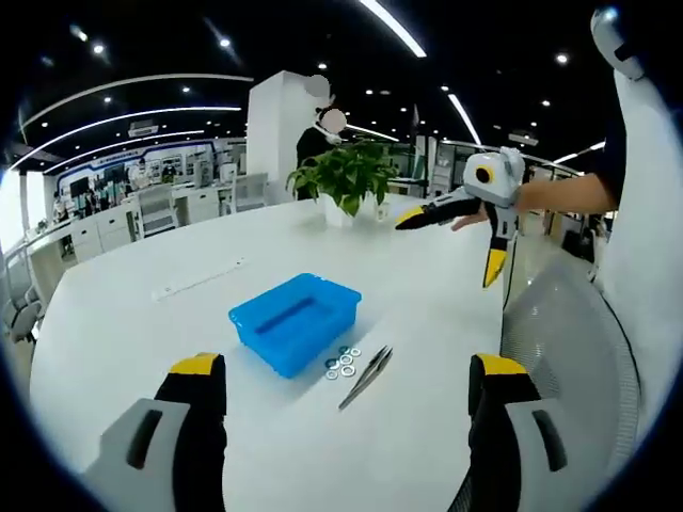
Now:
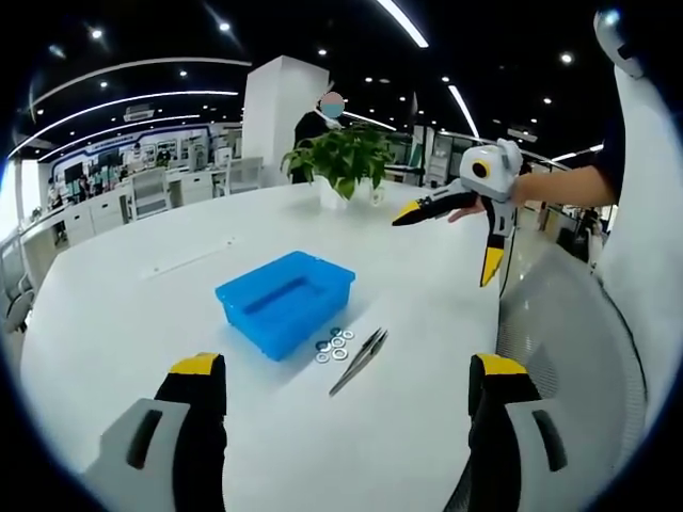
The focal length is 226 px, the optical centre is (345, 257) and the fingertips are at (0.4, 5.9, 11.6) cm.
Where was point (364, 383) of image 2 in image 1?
[371, 398]
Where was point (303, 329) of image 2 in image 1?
[312, 347]
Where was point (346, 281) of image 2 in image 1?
[353, 301]
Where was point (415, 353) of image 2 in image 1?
[419, 368]
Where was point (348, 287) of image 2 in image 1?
[355, 307]
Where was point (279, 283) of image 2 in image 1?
[288, 303]
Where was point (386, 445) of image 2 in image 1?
[391, 454]
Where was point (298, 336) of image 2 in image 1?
[308, 354]
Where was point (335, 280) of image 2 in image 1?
[342, 300]
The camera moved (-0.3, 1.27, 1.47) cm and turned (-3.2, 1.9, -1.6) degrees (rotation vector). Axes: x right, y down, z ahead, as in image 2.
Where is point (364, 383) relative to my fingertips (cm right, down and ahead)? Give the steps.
Match in image 1: (371, 398)
Lens distortion: too large to triangulate
Depth by eye ~ 21.9 cm
Right of the camera ~ 2.0 cm
Down from the camera ~ 13.9 cm
From the fingertips = (right, down, depth) - fingertips = (2.0, 13.9, 21.9) - (0.4, 5.9, 11.6) = (1.6, 8.0, 10.3) cm
Between the fingers? no
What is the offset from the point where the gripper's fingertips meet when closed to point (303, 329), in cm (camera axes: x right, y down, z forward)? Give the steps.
Match in image 1: (312, 347)
Lens distortion: small
Without the rotation = (312, 347) rotated by (3.2, -1.9, 1.6) degrees = (303, 332)
Disparity in y = 332 - 329 = 3 px, too small to triangulate
Depth by eye ~ 25.9 cm
Right of the camera ~ -5.1 cm
Down from the camera ~ 8.7 cm
From the fingertips = (right, down, depth) - fingertips = (-5.1, 8.7, 25.9) - (0.4, 5.9, 11.6) = (-5.5, 2.8, 14.3) cm
Between the fingers? no
